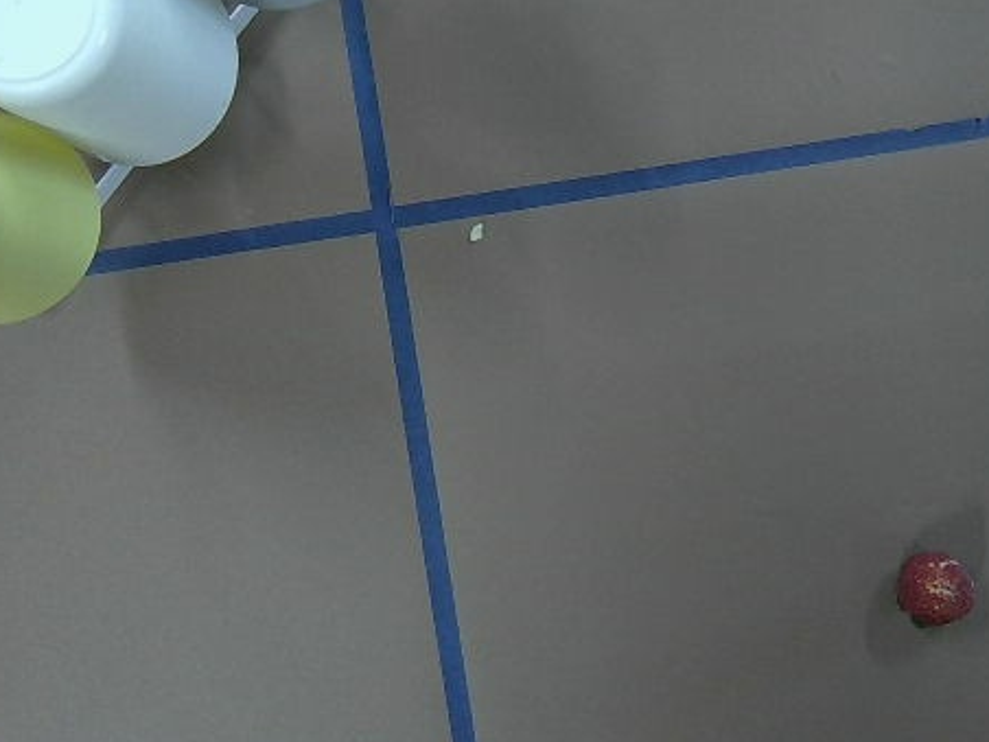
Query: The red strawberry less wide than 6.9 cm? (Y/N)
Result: Y.
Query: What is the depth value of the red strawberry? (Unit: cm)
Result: 41.1 cm.
